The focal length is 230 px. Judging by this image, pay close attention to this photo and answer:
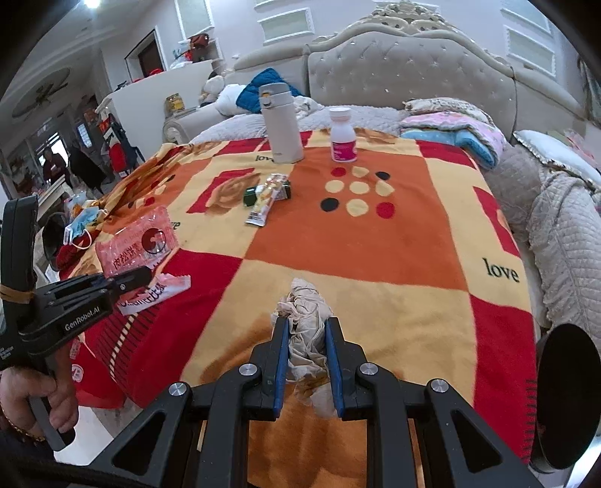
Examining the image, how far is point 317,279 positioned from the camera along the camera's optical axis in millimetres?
239

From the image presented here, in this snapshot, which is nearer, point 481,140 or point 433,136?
point 481,140

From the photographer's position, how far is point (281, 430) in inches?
5.75

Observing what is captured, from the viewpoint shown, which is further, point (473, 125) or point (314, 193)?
point (473, 125)

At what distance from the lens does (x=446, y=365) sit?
15.0 centimetres

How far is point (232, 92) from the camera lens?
58.79 inches

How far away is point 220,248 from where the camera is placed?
0.300 m

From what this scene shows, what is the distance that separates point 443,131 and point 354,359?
1.046 meters

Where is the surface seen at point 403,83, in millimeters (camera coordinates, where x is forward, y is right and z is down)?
(1006, 636, -1154)

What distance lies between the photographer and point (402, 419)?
49mm

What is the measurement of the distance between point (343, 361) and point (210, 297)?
20.1 cm

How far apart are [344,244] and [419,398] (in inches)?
8.44

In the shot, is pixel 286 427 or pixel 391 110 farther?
pixel 391 110

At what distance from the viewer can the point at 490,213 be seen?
0.264 metres

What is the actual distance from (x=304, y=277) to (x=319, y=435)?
156 mm

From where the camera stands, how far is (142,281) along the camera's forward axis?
7.04 inches

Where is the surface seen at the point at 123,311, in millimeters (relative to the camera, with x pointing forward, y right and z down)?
(167, -167, 41)

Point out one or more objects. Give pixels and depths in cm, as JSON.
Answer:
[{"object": "white bottle", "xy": [343, 135], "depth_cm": 37.5}, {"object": "snack packet", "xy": [265, 198], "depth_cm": 31.9}, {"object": "beige flask", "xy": [280, 124], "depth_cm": 38.3}, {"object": "pink wrapper", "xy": [137, 240], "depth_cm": 18.4}, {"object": "patterned blanket", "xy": [394, 240], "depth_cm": 25.4}, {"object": "crumpled beige tissue", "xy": [306, 319], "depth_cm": 11.5}]
